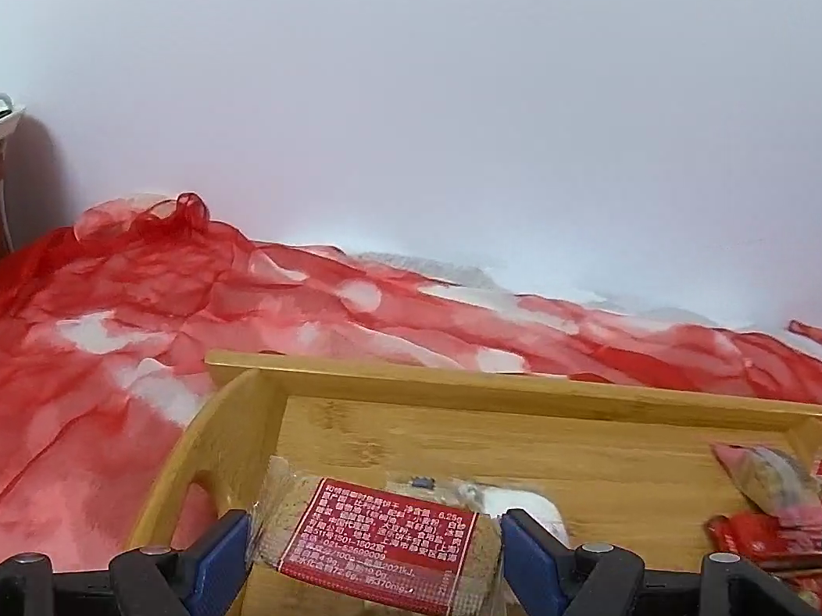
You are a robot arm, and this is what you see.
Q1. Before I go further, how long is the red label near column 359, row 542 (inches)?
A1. ~1.7 in.

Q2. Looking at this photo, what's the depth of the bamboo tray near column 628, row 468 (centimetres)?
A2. ~26.9 cm.

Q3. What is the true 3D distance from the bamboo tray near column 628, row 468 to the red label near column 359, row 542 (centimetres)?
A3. ~17.9 cm.

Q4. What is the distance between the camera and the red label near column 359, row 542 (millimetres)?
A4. ~145 mm.

